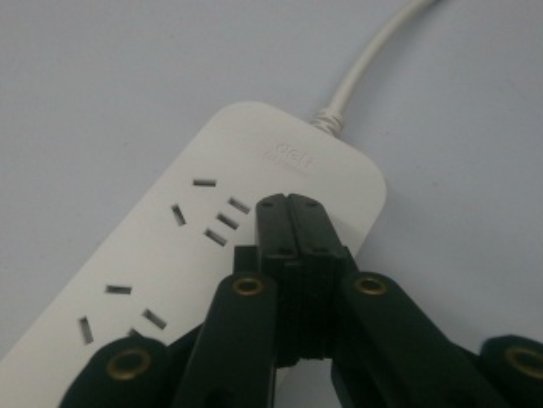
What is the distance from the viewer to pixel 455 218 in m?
0.152

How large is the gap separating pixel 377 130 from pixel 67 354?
14.6 cm

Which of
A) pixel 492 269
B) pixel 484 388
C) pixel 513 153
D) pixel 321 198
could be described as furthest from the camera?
pixel 513 153

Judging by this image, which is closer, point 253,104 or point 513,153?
point 253,104

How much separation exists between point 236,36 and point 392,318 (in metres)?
0.170

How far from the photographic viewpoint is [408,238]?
0.148m

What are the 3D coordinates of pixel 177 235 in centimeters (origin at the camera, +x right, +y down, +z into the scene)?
(-2.9, 1.0, 11.2)

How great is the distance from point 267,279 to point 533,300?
12.0 centimetres

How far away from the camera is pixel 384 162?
161 mm

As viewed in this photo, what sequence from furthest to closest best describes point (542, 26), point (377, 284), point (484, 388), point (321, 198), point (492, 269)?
point (542, 26), point (492, 269), point (321, 198), point (377, 284), point (484, 388)

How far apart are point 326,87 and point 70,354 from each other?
0.492ft

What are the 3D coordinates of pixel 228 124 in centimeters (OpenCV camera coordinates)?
(-1.5, -2.8, 12.9)

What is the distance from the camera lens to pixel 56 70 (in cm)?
17.7

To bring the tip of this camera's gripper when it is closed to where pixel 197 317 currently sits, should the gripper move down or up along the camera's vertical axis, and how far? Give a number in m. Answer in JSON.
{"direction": "down", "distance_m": 0.025}

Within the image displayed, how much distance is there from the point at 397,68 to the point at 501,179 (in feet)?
0.227

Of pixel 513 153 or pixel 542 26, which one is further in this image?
pixel 542 26

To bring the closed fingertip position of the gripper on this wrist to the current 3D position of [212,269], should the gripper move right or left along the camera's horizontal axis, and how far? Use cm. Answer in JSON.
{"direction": "left", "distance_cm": 1.8}

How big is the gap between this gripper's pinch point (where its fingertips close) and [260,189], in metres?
0.013

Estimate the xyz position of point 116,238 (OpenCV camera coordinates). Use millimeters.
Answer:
(-48, 11, 110)

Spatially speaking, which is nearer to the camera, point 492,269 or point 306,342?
point 306,342

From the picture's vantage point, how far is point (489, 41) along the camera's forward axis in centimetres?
19.3

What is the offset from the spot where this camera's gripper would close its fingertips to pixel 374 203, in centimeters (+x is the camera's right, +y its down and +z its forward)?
(3.1, -0.7, 0.6)

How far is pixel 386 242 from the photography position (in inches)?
5.77

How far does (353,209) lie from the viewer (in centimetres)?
11.7

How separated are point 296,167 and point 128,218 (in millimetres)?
56

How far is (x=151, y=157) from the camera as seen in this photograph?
0.158m

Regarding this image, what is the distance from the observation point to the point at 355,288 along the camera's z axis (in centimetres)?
7.1
